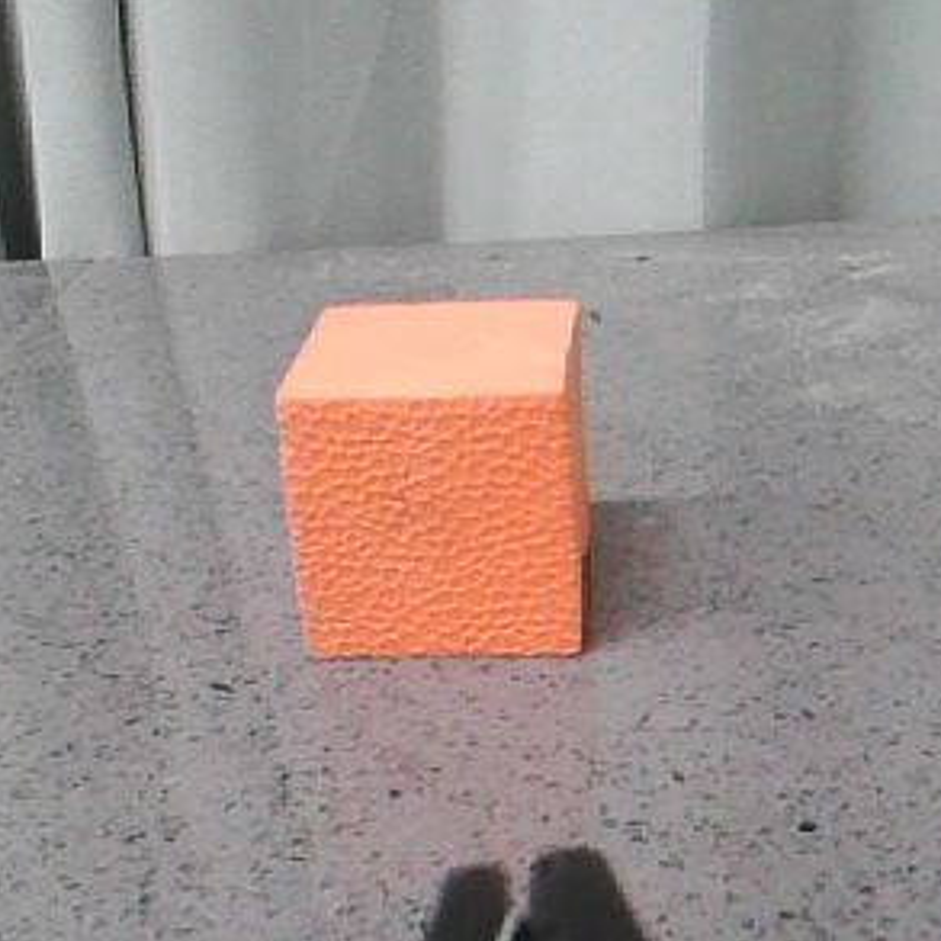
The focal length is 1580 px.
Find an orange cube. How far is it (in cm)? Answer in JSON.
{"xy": [435, 476], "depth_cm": 31.9}
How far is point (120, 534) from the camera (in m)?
0.407
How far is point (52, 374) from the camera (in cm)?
52.9
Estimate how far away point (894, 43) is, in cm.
63.4
